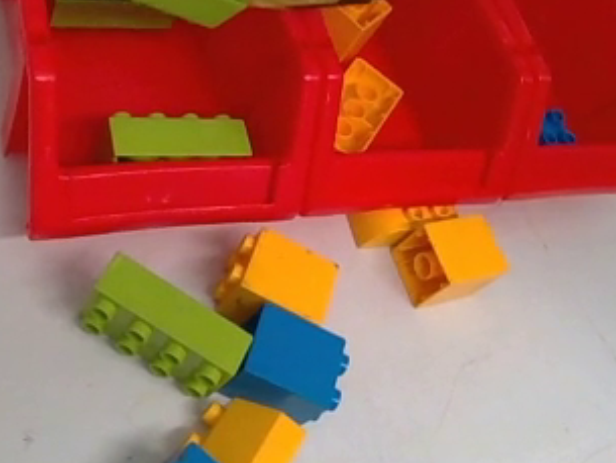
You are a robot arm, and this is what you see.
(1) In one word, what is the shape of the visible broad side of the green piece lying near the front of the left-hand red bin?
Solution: Rectangular
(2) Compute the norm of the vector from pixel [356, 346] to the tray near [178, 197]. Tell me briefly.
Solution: ~0.113 meters
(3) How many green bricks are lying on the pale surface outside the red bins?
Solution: One green brick
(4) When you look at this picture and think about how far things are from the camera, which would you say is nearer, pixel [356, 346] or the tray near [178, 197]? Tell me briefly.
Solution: The tray near [178, 197] is nearer the lens.
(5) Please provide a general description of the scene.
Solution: Red open-fronted bins stand side by side on a pale surface, holding some plastic toy building pieces. In front of the bins, further pieces in green, yellow-orange and blue lie loosely scattered.
